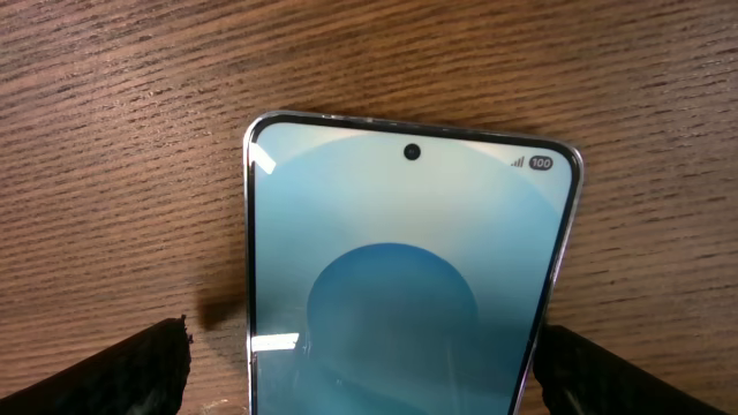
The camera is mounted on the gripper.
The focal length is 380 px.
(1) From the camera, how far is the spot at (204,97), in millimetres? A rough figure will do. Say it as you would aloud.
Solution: Eighty-five millimetres
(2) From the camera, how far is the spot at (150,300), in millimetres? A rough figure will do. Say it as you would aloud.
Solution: One hundred three millimetres
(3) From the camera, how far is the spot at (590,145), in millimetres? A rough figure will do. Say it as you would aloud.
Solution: Eighty-four millimetres
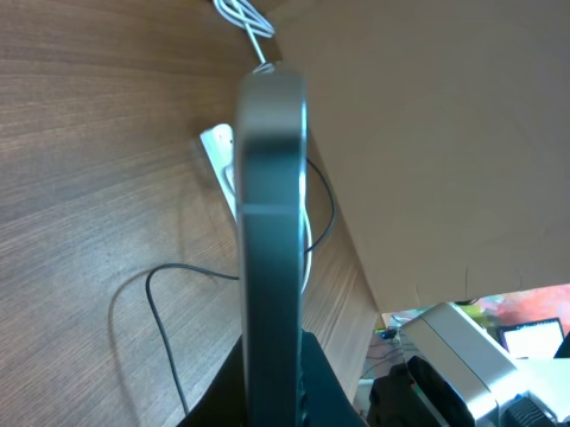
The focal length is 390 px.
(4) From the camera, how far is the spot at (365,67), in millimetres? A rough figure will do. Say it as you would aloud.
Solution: Eight hundred eighteen millimetres
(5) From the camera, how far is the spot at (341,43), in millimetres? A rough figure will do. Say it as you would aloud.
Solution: Eight hundred eighteen millimetres
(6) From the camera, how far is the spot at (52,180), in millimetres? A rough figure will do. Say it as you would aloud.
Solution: Three hundred forty-two millimetres
